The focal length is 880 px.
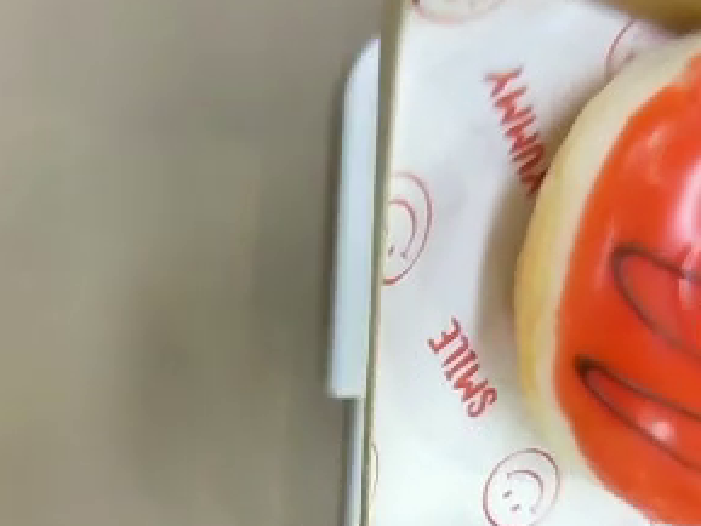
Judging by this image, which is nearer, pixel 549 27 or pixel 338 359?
pixel 549 27

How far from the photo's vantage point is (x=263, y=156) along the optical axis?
16.41 inches

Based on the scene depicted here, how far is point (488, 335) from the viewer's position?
160 mm

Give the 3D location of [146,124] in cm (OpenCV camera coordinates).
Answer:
(-9.4, -6.5, 39.9)

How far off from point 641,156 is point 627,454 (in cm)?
5.2

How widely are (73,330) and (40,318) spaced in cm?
1.7

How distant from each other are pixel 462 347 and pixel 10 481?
0.29 meters

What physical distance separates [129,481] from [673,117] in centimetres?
32.9

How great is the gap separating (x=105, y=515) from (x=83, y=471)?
0.93 inches

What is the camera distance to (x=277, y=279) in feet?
1.37

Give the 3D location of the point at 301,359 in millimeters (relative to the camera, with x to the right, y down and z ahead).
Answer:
(-23, 47, 423)

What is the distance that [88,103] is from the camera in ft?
1.28

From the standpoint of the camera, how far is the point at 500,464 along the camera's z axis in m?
0.16

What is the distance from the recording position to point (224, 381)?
41.0 cm

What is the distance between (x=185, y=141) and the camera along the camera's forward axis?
0.41 m

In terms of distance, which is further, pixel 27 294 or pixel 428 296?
pixel 27 294

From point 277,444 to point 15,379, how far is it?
129 millimetres

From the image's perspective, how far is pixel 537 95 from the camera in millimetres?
154

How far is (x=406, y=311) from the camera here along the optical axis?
156 mm

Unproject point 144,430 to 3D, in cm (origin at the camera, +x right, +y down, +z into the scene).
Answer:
(-9.6, 7.7, 39.7)
